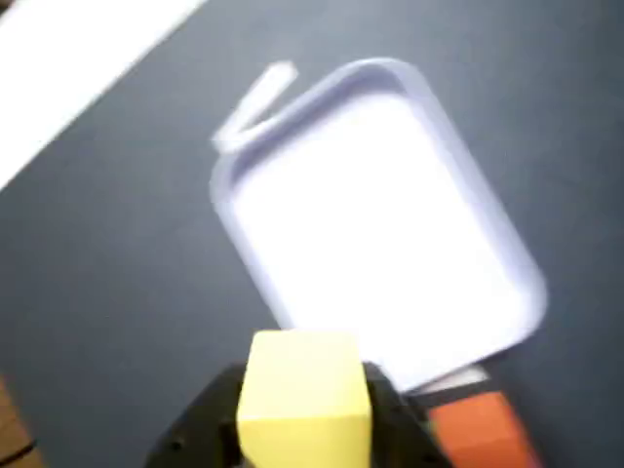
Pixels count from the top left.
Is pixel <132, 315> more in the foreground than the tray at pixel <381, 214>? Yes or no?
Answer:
no
